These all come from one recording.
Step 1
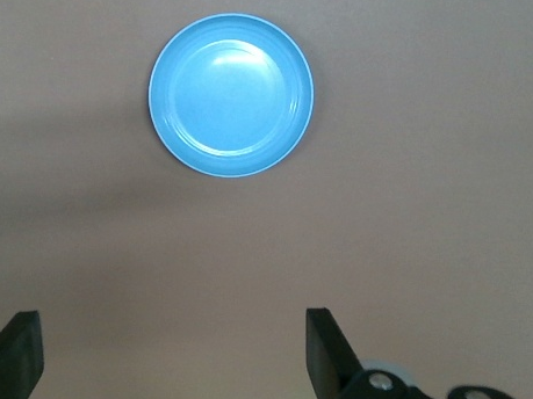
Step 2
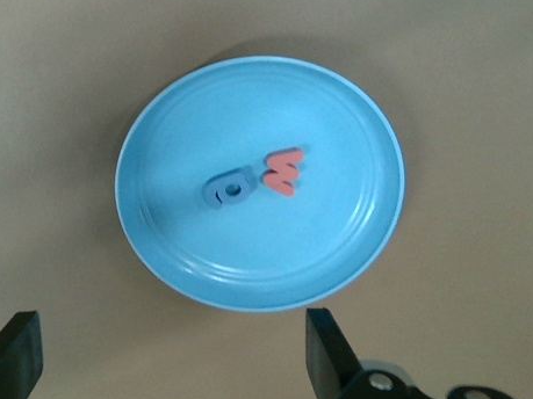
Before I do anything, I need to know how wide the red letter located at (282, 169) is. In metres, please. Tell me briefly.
Around 0.024 m, I'd say.

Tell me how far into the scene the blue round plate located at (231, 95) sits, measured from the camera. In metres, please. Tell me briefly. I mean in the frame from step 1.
That's 0.558 m.

